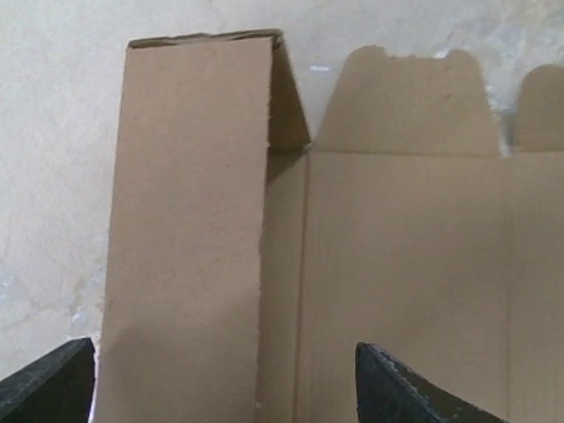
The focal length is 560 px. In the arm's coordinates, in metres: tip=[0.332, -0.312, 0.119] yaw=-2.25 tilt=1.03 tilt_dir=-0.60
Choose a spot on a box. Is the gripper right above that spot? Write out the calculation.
Box: pixel (473, 297)
Where the gripper would land: (227, 354)
Offset right in the image: about 0.095 m
Offset up in the image: about 0.026 m
Image right, in the arm's axes = (cos(yaw), sin(yaw)) = (cos(-2.25), sin(-2.25)) = (-0.628, -0.778)
Image up, in the arm's axes = (-sin(yaw), cos(yaw)) = (0.778, -0.628)
Move = offset right * image right + offset up * image up = 0.095 * (-0.628, -0.778) + 0.026 * (0.778, -0.628) = (-0.039, -0.090) m
New position = tip + move = (0.332, -0.312) + (-0.039, -0.090) = (0.293, -0.402) m
Length of the move = sqrt((-0.039)^2 + (-0.090)^2) = 0.098 m
Lined up (within 0.02 m)? 0.098 >= 0.02, so no
